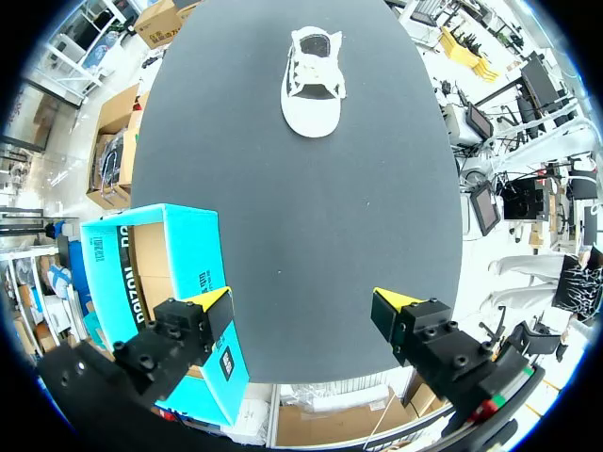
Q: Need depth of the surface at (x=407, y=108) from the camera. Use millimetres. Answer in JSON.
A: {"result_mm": 317}
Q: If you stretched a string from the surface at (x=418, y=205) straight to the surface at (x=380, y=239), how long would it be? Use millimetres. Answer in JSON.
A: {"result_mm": 100}
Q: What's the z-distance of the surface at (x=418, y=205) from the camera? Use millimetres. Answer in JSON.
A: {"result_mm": 318}
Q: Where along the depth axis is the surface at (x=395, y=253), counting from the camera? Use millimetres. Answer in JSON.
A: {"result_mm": 317}
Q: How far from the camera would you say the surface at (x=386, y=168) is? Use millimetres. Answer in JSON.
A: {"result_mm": 316}
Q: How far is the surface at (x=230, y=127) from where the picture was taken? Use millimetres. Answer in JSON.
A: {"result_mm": 307}
